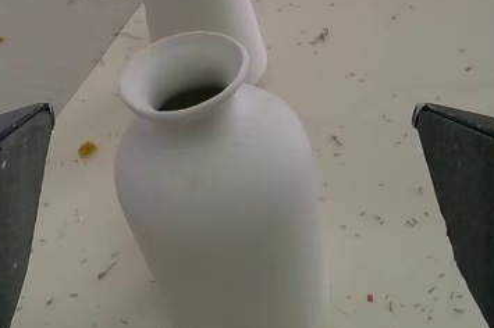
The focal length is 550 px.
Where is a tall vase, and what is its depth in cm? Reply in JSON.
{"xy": [216, 171], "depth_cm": 18.2}
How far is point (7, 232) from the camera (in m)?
0.08
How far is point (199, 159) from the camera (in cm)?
18.1
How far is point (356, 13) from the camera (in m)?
0.43
